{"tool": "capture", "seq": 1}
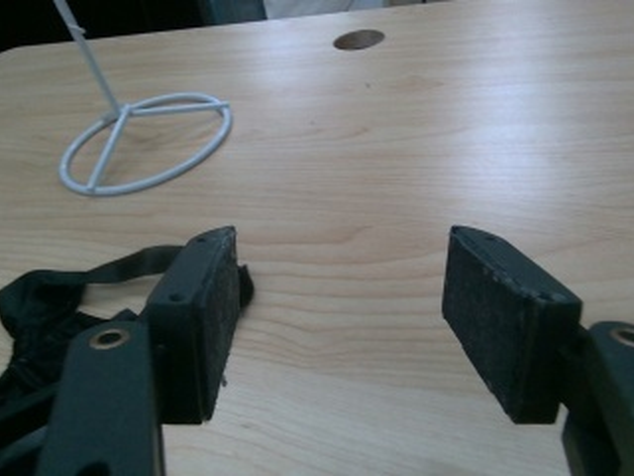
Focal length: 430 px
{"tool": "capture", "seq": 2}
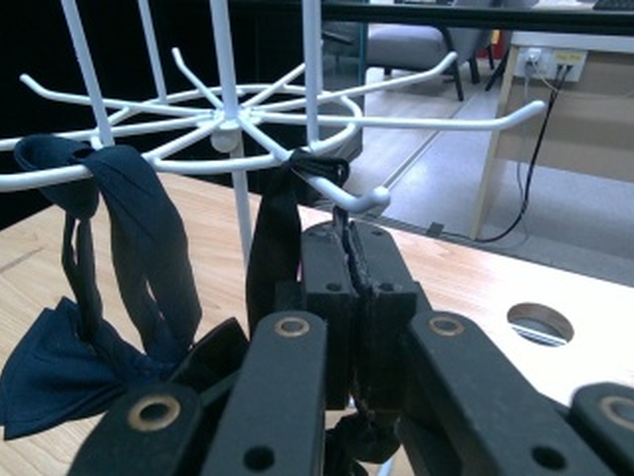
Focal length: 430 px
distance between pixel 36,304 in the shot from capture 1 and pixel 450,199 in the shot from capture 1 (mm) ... 216
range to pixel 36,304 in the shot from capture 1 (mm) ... 205
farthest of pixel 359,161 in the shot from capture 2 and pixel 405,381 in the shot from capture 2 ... pixel 359,161 in the shot from capture 2
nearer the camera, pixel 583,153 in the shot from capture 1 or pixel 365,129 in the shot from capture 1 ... pixel 583,153 in the shot from capture 1
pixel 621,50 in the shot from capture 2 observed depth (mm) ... 1084
